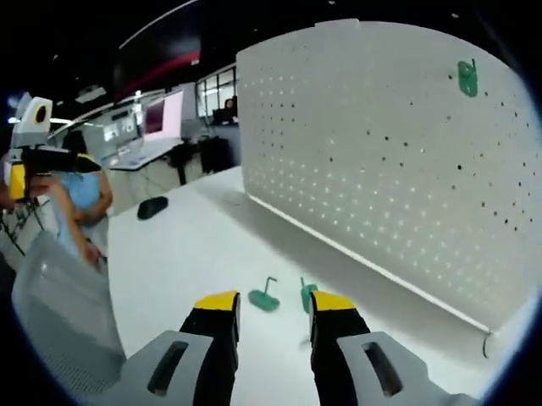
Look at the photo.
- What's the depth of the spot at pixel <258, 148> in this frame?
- 36.1 centimeters
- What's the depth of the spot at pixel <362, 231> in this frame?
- 25.4 centimeters
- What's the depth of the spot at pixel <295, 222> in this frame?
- 36.6 centimeters
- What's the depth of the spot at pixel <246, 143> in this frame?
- 38.5 centimeters
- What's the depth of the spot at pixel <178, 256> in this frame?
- 28.5 centimeters
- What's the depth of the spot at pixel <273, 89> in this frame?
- 26.6 centimeters
